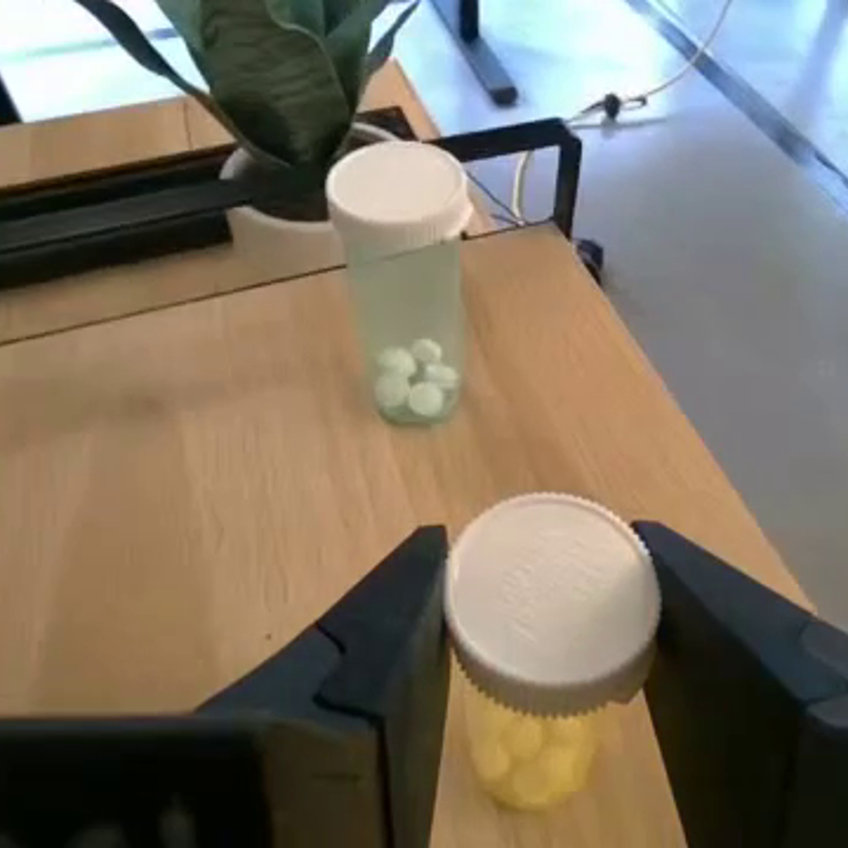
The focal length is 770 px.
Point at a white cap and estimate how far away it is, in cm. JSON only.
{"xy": [550, 580], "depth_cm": 8.7}
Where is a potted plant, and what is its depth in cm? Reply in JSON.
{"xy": [288, 57], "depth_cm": 29.7}
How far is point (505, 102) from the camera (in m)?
2.135
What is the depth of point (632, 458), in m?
0.171
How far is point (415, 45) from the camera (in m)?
2.340
